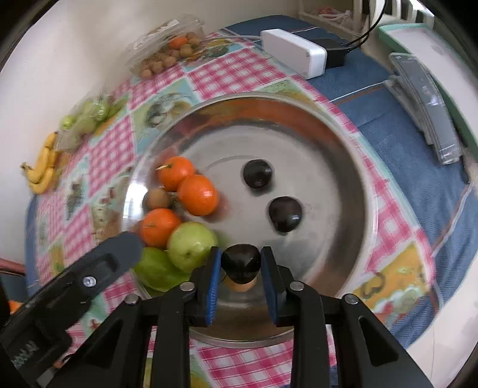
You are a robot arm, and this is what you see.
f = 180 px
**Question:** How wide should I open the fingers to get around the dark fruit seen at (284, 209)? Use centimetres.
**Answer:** I'd say 2.6 cm.

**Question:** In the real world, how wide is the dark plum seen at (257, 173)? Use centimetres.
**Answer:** It measures about 2.6 cm.

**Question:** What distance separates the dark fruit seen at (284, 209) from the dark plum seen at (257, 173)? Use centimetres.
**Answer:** Close to 3.9 cm.

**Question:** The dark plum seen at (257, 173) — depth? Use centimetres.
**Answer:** Somewhere near 15.3 cm.

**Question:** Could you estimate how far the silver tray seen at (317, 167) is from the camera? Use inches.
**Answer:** About 6.2 in.

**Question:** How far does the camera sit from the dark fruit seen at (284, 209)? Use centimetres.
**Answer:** That's 13.8 cm.

